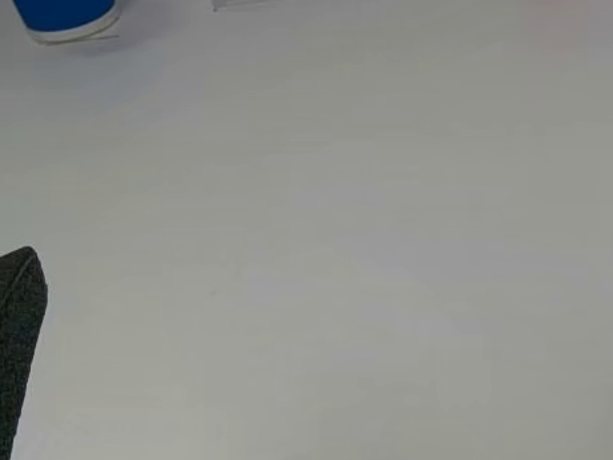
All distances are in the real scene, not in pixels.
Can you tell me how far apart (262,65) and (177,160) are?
0.094 metres

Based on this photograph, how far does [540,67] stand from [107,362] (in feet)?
0.854

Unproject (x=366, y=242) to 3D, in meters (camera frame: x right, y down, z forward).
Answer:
(0.024, 0.006, 0.343)

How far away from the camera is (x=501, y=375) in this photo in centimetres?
27.7

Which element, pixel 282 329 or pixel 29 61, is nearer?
pixel 282 329

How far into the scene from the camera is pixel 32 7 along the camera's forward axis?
0.535 metres

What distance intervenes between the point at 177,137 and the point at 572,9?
229mm

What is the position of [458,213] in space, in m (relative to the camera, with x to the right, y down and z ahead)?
(0.062, -0.006, 0.348)

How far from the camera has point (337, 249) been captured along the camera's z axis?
1.125 feet

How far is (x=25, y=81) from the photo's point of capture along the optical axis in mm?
513

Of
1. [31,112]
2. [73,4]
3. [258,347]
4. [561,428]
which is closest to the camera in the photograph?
[561,428]

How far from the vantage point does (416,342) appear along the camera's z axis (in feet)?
0.969

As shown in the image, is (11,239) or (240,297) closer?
(240,297)

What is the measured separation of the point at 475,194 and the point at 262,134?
0.383 feet

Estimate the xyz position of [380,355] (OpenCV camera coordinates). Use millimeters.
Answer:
(26, 44, 293)

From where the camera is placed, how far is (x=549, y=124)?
390 mm

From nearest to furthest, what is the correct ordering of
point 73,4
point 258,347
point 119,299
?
point 258,347 < point 119,299 < point 73,4

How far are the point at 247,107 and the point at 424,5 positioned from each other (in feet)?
0.452

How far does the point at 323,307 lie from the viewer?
0.317 metres

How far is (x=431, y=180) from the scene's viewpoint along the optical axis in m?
0.370

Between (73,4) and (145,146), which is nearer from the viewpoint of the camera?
(145,146)

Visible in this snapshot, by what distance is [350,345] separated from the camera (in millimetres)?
299

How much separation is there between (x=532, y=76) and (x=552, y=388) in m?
0.205
